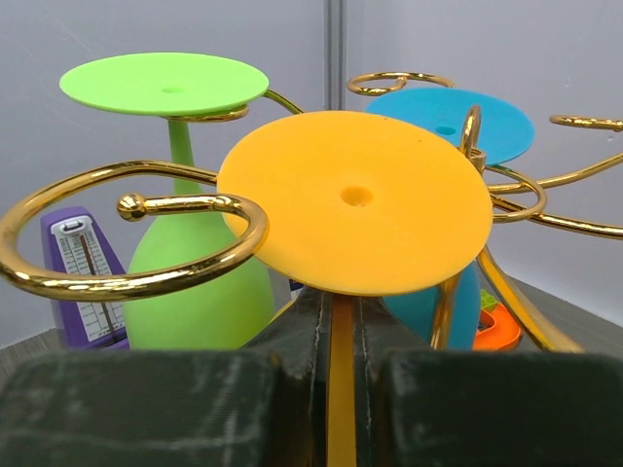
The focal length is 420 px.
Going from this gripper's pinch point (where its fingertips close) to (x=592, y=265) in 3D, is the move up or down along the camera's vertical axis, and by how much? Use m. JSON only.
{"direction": "down", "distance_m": 0.027}

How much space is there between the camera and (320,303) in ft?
0.352

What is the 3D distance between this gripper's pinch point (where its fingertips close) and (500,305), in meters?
0.464

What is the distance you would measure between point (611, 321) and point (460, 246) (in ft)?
2.016

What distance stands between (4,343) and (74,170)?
261mm

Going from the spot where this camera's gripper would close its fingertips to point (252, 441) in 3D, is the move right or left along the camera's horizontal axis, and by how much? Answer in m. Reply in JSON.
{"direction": "left", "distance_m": 0.016}

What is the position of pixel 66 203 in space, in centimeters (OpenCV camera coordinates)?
(-33.3, -4.1, 60.6)

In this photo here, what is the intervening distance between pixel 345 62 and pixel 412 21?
0.165m

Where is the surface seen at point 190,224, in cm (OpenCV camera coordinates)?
(-5.6, -0.4, 20.1)

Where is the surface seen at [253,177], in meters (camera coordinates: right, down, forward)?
(-0.015, -0.015, 0.115)

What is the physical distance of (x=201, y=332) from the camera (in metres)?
0.170

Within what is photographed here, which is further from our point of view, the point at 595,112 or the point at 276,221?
the point at 595,112

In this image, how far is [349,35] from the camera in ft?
2.516

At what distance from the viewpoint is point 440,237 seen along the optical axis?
105mm

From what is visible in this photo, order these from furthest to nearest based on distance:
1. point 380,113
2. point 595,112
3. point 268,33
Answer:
point 268,33
point 595,112
point 380,113

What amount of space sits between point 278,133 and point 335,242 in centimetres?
4.2

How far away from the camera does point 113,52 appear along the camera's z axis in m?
0.578

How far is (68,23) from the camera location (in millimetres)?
539

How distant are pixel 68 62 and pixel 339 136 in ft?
1.827

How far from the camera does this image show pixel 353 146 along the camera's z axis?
0.128 metres

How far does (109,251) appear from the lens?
43.8 cm

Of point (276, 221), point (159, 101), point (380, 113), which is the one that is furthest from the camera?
point (380, 113)

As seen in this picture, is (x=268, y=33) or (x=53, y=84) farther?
(x=268, y=33)

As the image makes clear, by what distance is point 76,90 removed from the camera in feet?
0.476

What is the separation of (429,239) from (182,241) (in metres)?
0.130

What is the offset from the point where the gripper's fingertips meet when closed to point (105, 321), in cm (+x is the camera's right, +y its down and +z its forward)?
(-21.9, 7.2, 29.7)

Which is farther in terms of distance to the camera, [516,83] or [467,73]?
[467,73]
